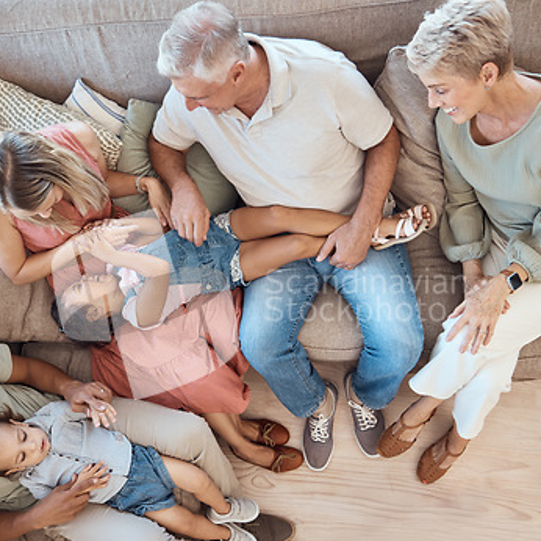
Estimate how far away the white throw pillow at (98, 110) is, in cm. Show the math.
Edges: (71, 91), (124, 122)
Real size: about 19.5 cm
Size in pixels = sqrt((124 - 71)^2 + (122 - 91)^2) = 61 px
Focal length: about 600 px
Distance from the camera = focal length * real size / size in pixels = 600 * 19.5 / 61 = 191.8 cm
